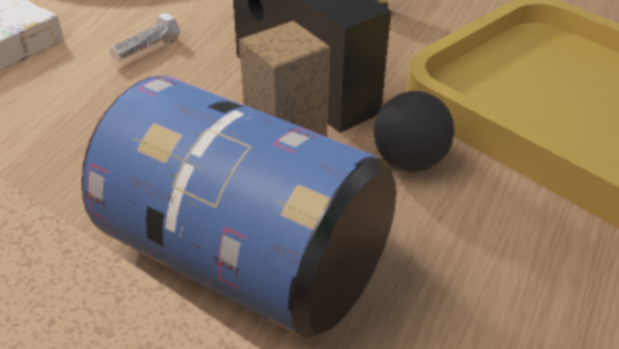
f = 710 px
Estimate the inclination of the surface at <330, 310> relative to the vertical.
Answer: about 0°
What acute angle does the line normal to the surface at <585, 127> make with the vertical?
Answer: about 0°
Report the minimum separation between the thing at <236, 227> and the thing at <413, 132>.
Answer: about 5 centimetres
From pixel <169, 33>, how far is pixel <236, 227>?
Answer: about 24 centimetres
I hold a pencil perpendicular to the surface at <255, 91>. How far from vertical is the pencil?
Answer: about 90°
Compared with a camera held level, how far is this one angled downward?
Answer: about 39°
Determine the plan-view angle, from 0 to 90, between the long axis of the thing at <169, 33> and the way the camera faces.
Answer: about 40°
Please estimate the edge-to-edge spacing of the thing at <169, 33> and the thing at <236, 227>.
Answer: about 12 centimetres
